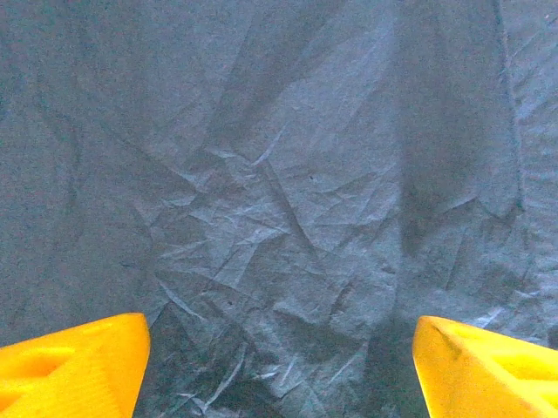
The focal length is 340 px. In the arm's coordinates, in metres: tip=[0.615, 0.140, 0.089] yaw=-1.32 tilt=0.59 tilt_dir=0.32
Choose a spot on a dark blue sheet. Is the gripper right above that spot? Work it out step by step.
Dark blue sheet: at (279, 174)
Spot straight below the gripper: (282, 328)
Offset right in the picture ≈ -0.001 m
Offset up in the picture ≈ 0.045 m
Picture right, in the arm's axes = (cos(yaw), sin(yaw)) = (cos(-1.32), sin(-1.32)) = (0.248, -0.969)
Picture up, in the arm's axes = (-sin(yaw), cos(yaw)) = (0.969, 0.248)
Move = offset right · picture right + offset up · picture up = -0.001 · (0.248, -0.969) + 0.045 · (0.969, 0.248) = (0.043, 0.012) m
New position = tip + move = (0.615, 0.140) + (0.043, 0.012) = (0.658, 0.152) m
Length of the move = √(0.043² + 0.012²) = 0.045 m
Lined up (within 0.02 m)? 0.045 ≥ 0.02, so no
